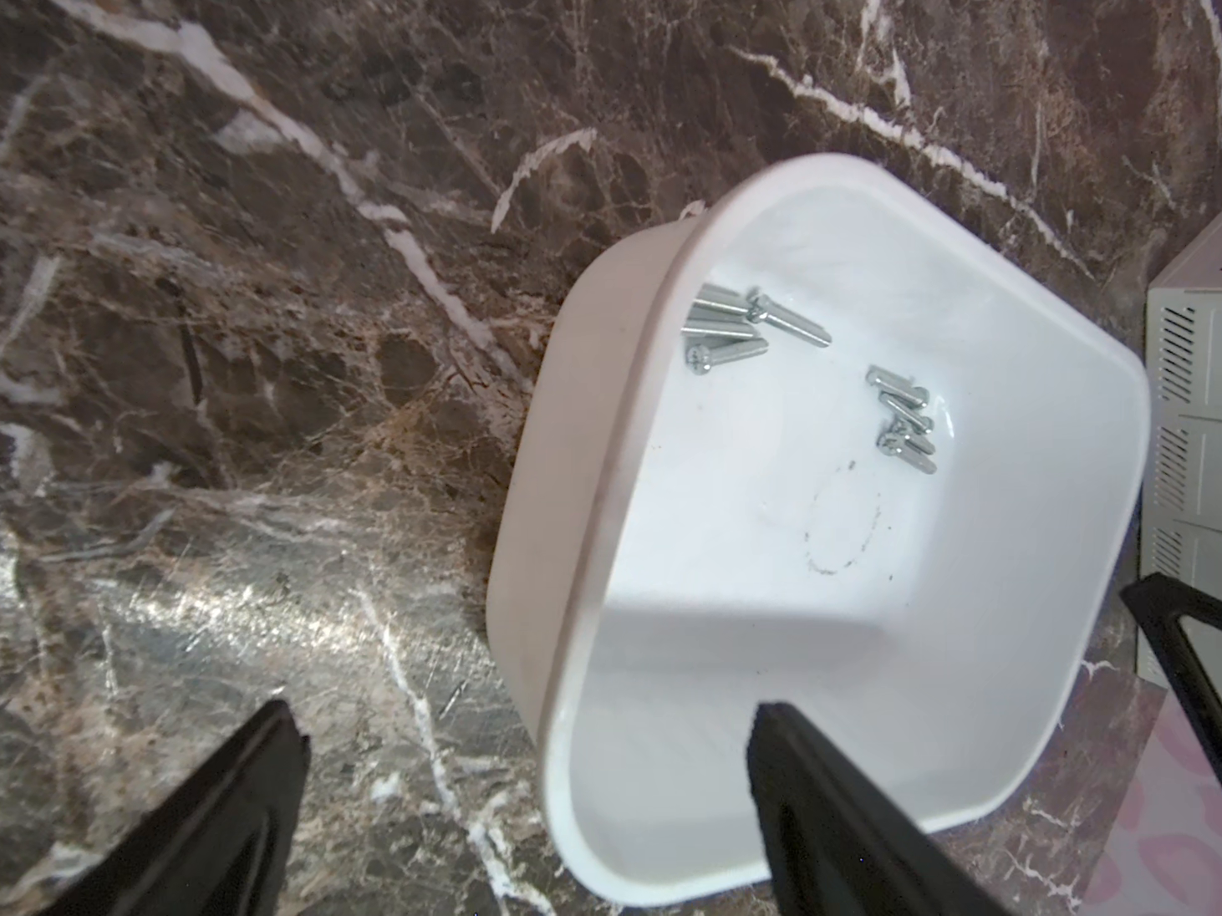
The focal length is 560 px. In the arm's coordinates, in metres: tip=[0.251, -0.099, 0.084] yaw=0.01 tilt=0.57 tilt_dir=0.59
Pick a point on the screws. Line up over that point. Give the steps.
Screws: at (743, 329)
Going straight down, the gripper lands at: (409, 563)
Offset right in the picture ≈ 0.116 m
Offset up in the picture ≈ 0.059 m
Picture right, in the arm's axes = (cos(yaw), sin(yaw)) = (cos(0.01), sin(0.01)) = (1.000, 0.010)
Picture up, in the arm's axes = (-sin(yaw), cos(yaw)) = (-0.010, 1.000)
Move = offset right × picture right + offset up × picture up = 0.116 × (1.000, 0.010) + 0.059 × (-0.010, 1.000) = (0.115, 0.060) m
Target = tip + move = (0.251, -0.099) + (0.115, 0.060) = (0.366, -0.039) m
Length of the move = √(0.115² + 0.060²) = 0.130 m
Lined up to begin with (within 0.02 m)? 0.130 ≥ 0.02, so no
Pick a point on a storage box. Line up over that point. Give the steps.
Storage box: at (528, 521)
Going straight down, the gripper lands at: (409, 563)
Offset right in the picture ≈ 0.024 m
Offset up in the picture ≈ 0.016 m
Picture right, in the arm's axes = (cos(yaw), sin(yaw)) = (cos(0.01), sin(0.01)) = (1.000, 0.010)
Picture up, in the arm's axes = (-sin(yaw), cos(yaw)) = (-0.010, 1.000)
Move = offset right × picture right + offset up × picture up = 0.024 × (1.000, 0.010) + 0.016 × (-0.010, 1.000) = (0.024, 0.016) m
Target = tip + move = (0.251, -0.099) + (0.024, 0.016) = (0.275, -0.083) m
Length of the move = √(0.024² + 0.016²) = 0.029 m
Lined up to begin with (within 0.02 m)? 0.029 ≥ 0.02, so no
